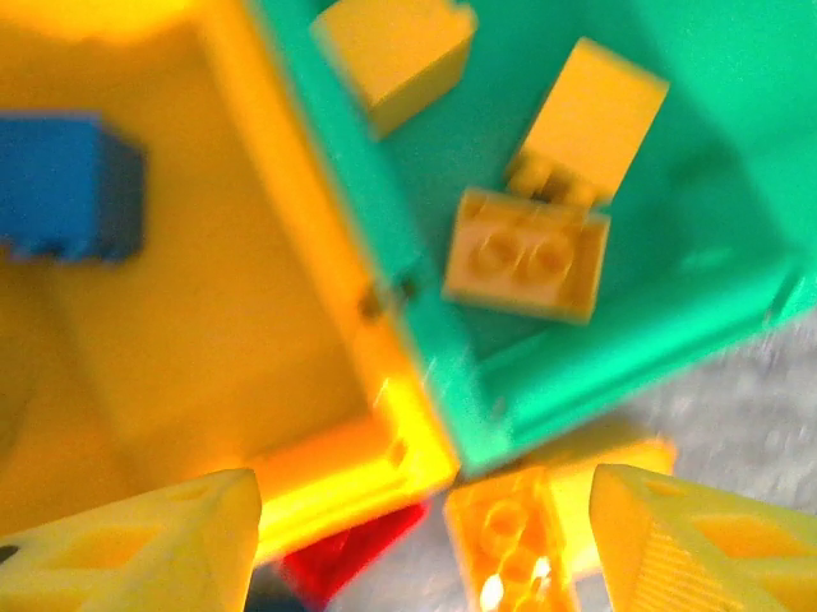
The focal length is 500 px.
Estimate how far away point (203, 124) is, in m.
0.177
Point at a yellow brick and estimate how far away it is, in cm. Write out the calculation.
Location: (524, 255)
Endpoints: (451, 242), (600, 271)
Size in pixels = √((600 - 451)² + (271 - 242)²) = 152 px
Physical size ≈ 4.8 cm
Distance from the camera = focal length × physical size / size in pixels = 500 × 4.8 / 152 = 15.8 cm
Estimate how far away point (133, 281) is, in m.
0.177
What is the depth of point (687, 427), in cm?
18.5
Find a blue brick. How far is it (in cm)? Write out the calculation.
Location: (72, 179)
Endpoints: (72, 115), (72, 260)
Size in pixels = 260 - 115 = 145 px
Physical size ≈ 4.3 cm
Distance from the camera = focal length × physical size / size in pixels = 500 × 4.3 / 145 = 14.8 cm
